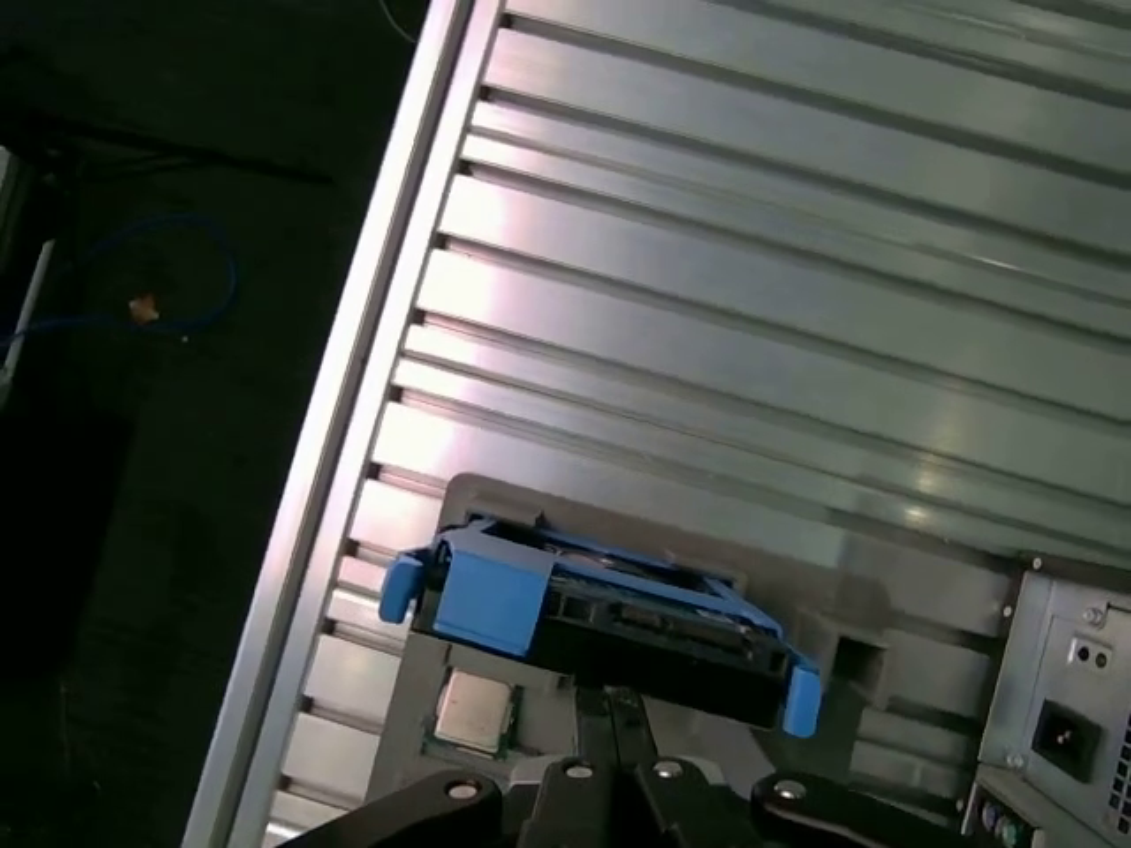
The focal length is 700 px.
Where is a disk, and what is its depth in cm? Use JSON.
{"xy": [621, 620], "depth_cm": 18.7}
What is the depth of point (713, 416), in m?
0.342
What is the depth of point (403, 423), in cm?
34.6
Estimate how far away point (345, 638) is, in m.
0.345
